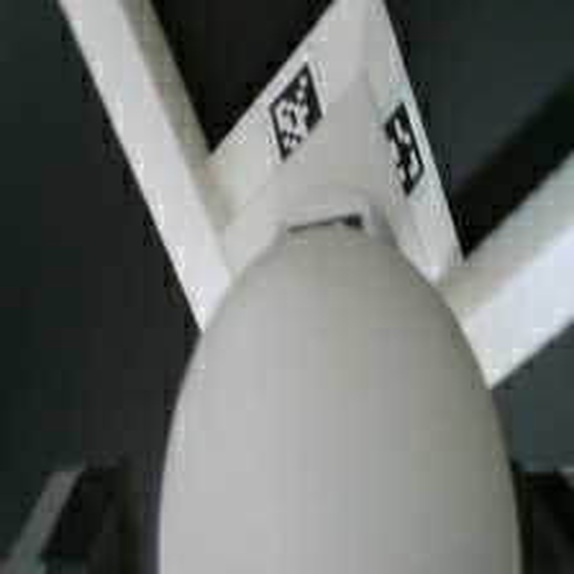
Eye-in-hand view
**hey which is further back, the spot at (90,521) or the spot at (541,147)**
the spot at (541,147)

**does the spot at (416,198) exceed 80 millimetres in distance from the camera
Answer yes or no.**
yes

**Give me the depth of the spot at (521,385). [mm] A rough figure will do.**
200 millimetres

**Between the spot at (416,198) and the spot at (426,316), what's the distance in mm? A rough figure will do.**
116 millimetres

